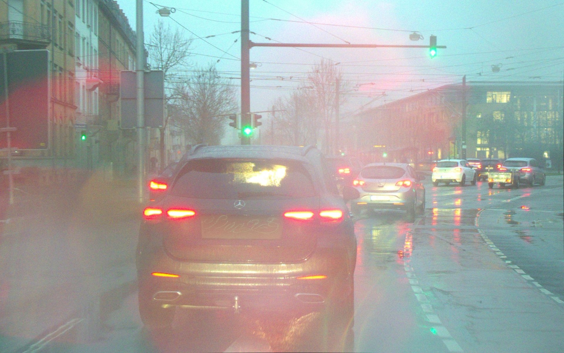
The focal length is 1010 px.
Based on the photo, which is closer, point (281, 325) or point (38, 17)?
point (281, 325)

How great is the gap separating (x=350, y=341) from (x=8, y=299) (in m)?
4.65

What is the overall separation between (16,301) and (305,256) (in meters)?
4.15

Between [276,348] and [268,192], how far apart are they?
3.90 ft

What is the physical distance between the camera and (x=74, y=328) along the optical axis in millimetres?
7629

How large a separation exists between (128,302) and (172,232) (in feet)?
2.06

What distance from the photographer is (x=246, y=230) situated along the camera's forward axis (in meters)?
7.70

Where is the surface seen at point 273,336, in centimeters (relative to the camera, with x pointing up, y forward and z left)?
(-123, 763, 5)

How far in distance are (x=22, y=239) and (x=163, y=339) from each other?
983 centimetres

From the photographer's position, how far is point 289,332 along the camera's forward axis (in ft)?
25.0

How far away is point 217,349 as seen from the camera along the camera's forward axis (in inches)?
301

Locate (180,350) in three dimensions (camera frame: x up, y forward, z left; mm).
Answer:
(-1334, 7644, 758)

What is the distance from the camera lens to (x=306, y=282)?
7644 mm

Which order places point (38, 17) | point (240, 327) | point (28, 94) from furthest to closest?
point (38, 17)
point (28, 94)
point (240, 327)

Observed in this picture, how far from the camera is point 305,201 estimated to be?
7.74 meters

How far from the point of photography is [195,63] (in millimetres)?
7695

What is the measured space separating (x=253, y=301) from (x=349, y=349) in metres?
0.80

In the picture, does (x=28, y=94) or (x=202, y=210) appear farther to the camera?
(x=28, y=94)

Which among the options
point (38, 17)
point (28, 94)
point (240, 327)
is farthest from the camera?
point (38, 17)

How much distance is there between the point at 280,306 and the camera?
7.65 metres

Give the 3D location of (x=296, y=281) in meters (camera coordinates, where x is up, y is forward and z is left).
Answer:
(-0.81, 7.62, -0.12)

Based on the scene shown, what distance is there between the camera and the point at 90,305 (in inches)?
306
